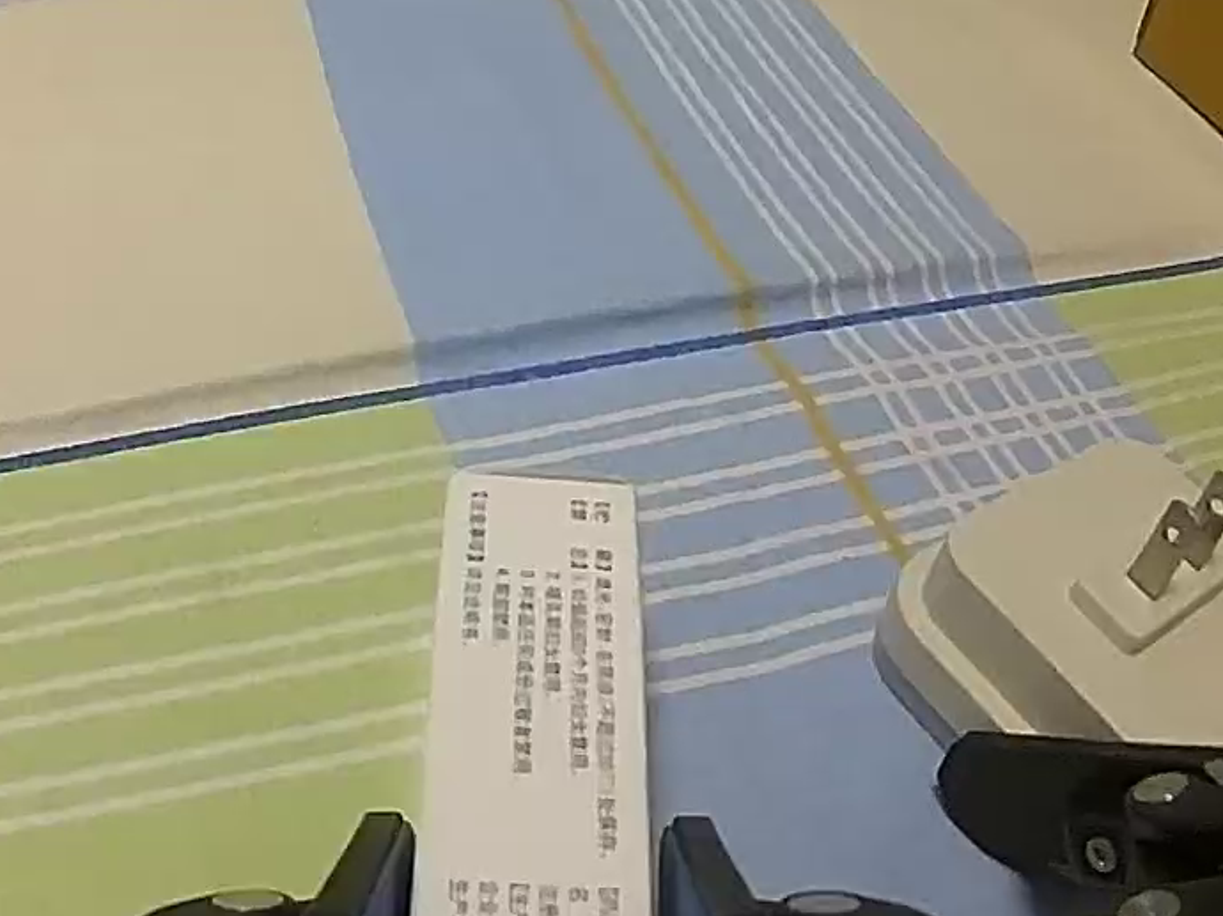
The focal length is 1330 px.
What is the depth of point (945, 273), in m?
0.285
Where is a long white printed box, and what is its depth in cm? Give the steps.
Position in the image: (541, 709)
Opposite edges: (420, 838), (653, 838)
Size in pixels = 653 − 420 = 233 px
Physical size ≈ 2.5 cm
Distance = focal length × physical size ÷ size in pixels = 1330 × 2.5 ÷ 233 = 14.3 cm
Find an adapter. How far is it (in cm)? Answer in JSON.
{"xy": [1108, 621], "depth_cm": 18.8}
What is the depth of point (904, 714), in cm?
20.8
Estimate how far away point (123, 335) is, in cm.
24.6
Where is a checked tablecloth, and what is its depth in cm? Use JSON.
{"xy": [45, 248], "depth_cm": 26.1}
